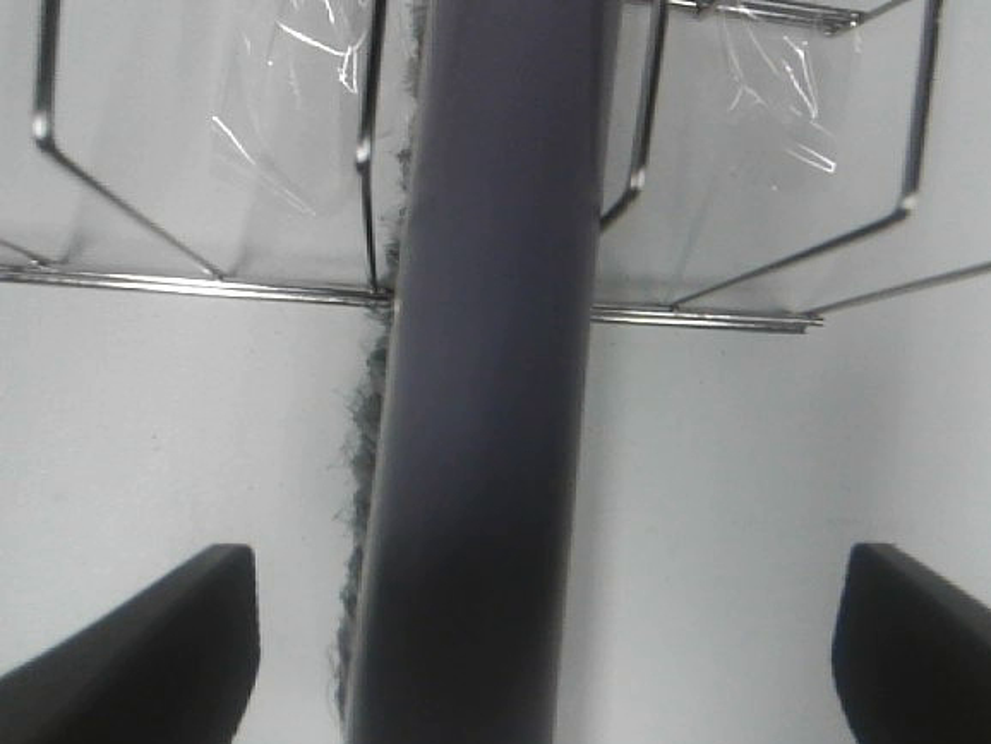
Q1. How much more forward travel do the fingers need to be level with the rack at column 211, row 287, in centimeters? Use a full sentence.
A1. Depth-wise, along the approach, the rack at column 211, row 287 lies in front of the fingers by 10 centimeters.

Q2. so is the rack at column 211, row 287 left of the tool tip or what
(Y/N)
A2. Y

